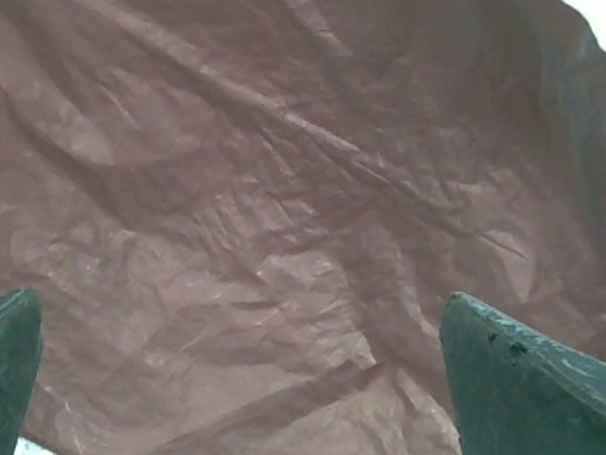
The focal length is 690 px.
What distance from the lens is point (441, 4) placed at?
0.593 metres

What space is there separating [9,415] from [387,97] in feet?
1.455

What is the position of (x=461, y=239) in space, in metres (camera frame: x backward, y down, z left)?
(-0.522, 0.009, -0.117)

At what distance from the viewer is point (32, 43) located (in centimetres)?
41.5

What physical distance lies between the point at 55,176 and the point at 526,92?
0.403 metres

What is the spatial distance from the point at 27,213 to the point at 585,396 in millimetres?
353

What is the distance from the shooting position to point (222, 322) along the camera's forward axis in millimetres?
417

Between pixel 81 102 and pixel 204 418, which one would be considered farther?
pixel 81 102

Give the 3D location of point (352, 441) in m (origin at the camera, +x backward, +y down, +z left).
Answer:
(-0.429, 0.132, -0.030)

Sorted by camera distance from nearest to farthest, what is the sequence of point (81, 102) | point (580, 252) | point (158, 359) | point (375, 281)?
1. point (158, 359)
2. point (81, 102)
3. point (375, 281)
4. point (580, 252)

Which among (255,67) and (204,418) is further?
(255,67)

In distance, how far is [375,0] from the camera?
0.561m

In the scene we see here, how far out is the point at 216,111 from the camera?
18.16 inches

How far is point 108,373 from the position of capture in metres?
0.376

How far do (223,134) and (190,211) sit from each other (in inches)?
2.45

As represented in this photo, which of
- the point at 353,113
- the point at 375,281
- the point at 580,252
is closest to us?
the point at 375,281

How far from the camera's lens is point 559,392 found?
96 mm

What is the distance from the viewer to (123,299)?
0.394 metres

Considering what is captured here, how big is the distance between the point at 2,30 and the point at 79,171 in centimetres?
10.2

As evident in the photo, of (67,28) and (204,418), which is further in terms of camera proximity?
(67,28)

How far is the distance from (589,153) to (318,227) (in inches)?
11.12

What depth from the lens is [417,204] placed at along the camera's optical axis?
0.514m

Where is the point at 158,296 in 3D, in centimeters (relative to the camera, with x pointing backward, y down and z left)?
(-40.4, 4.1, 8.6)
